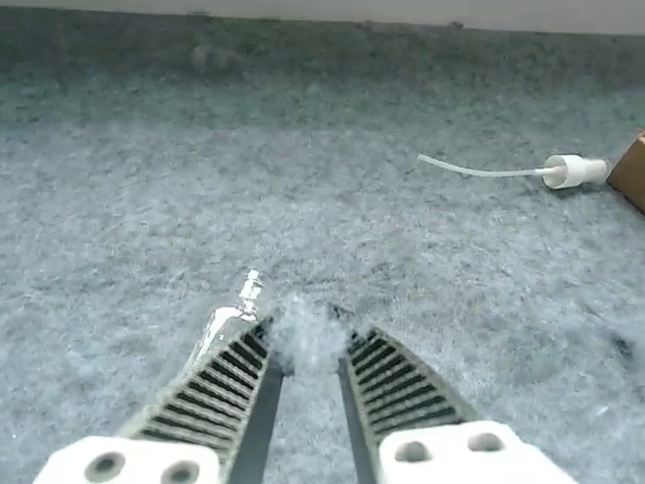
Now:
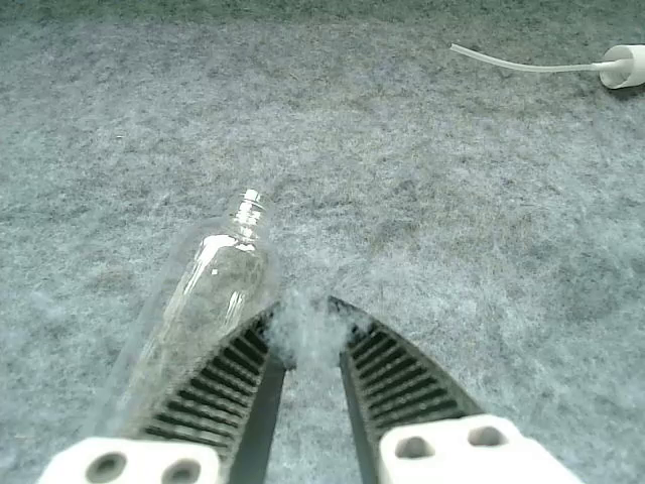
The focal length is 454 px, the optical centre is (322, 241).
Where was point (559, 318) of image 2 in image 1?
[508, 381]
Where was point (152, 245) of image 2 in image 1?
[168, 313]
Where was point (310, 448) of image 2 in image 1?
out of view
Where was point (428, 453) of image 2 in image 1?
on the gripper
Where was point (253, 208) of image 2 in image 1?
[254, 285]
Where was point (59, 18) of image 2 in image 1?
[96, 121]
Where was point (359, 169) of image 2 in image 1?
[342, 253]
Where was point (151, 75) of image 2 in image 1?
[172, 170]
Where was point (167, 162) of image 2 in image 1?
[183, 244]
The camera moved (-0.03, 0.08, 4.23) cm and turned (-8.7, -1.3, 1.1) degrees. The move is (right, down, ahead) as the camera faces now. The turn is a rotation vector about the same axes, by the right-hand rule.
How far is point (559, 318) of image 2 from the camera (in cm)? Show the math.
Match in image 1: (508, 381)
Lens distortion: small
Corrected for the turn = (508, 381) rotated by (8.7, 1.3, -1.1) degrees = (516, 306)
Shift in x = 516 − 559 = -43 px
Pixels from centre = 516 − 322 = 194 px
Depth = (focal length × move right − pixels from centre × move ahead) / shift = (454 × (-0.03) − 194 × 4.23) / (-43) = (-13.62 − 820.62) / (-43) = -834.24 / (-43) = 19.4 cm
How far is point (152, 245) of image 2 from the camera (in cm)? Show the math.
Match in image 1: (168, 313)
Lens distortion: small
Corrected for the turn = (168, 313) rotated by (8.7, 1.3, -1.1) degrees = (182, 246)
Shift in x = 182 − 152 = 30 px
Pixels from centre = 182 − 322 = -140 px
Depth = (focal length × move right − pixels from centre × move ahead) / shift = (454 × (-0.03) − (-140) × 4.23) / 30 = (-13.62 − (-592.2)) / 30 = 578.58 / 30 = 19.3 cm
